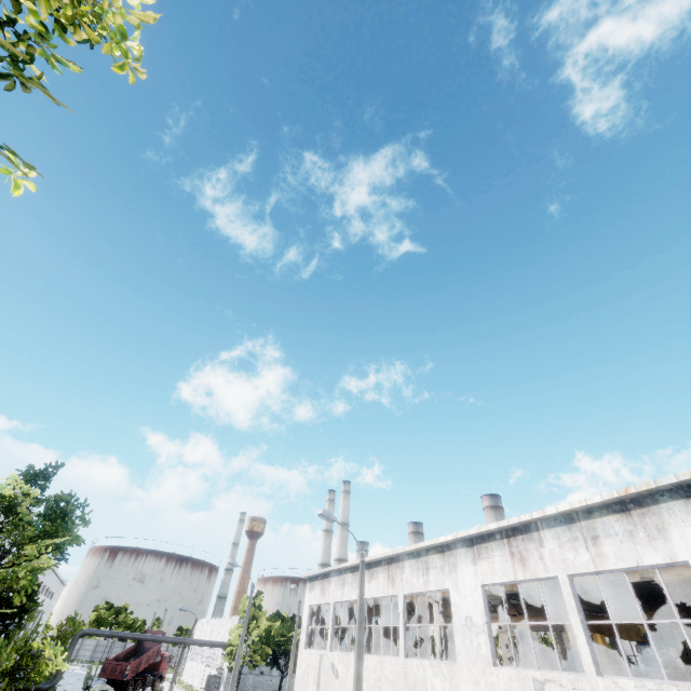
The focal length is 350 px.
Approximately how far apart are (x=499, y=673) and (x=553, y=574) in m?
4.37

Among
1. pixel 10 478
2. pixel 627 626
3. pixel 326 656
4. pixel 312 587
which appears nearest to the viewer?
pixel 10 478

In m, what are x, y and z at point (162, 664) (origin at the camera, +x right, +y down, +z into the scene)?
(-23.55, 41.06, 44.47)

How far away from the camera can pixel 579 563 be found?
12.1 metres

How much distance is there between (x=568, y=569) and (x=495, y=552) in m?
3.25

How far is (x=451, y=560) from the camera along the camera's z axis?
1688 centimetres

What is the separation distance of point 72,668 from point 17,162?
92836 millimetres

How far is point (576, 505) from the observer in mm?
12492

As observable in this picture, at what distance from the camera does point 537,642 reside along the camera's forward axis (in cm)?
3466

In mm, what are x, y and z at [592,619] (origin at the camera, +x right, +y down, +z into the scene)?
(10962, 12161, 15352)

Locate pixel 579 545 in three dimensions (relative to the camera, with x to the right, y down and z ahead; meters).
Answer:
(8.33, 7.14, 12.31)

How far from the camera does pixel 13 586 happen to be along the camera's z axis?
380 inches

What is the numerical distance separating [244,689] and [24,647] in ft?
145

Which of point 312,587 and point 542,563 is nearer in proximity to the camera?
point 542,563

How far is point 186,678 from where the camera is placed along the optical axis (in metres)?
53.8

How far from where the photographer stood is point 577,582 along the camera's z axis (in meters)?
14.5

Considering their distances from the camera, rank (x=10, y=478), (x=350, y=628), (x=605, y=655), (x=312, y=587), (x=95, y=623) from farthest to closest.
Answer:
(x=95, y=623) > (x=350, y=628) > (x=312, y=587) > (x=605, y=655) > (x=10, y=478)

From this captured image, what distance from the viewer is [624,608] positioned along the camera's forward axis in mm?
24609

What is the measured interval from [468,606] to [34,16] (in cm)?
2041

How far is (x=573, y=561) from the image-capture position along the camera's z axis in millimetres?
12266

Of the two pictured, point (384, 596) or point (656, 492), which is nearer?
point (656, 492)

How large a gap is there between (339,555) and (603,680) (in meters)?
62.1

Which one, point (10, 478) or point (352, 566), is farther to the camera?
point (352, 566)
